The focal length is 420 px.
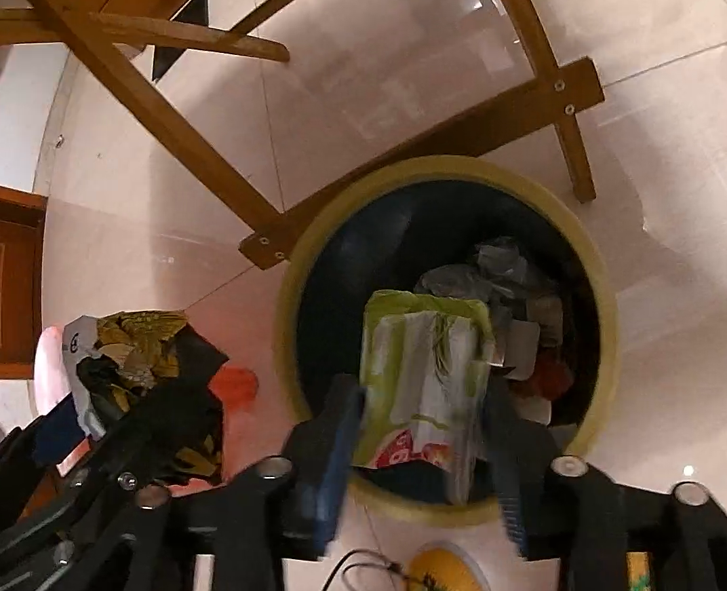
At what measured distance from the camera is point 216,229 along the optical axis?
798 millimetres

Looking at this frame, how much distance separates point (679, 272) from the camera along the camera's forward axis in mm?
379

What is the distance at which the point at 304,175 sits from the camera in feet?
2.313

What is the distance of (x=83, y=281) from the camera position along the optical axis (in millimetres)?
1154

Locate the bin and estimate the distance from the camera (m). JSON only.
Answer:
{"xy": [601, 297], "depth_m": 0.227}

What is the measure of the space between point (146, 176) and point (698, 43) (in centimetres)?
120.3

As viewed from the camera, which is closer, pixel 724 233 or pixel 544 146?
pixel 724 233

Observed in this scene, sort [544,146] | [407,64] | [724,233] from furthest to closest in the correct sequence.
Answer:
[407,64]
[544,146]
[724,233]

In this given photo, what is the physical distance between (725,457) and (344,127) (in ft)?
2.438

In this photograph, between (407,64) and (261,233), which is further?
(407,64)

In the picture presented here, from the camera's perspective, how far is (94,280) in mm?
1102

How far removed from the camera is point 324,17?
0.725 m

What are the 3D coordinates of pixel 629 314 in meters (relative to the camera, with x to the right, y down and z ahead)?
(0.300, 0.024, 0.408)

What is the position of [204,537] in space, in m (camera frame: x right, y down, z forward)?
(-0.035, 0.051, 0.074)

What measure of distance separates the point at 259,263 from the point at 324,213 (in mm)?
209

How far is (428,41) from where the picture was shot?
1.977ft

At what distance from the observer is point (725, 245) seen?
1.136 ft

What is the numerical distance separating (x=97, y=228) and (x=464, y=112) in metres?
1.209

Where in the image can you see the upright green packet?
(424,365)
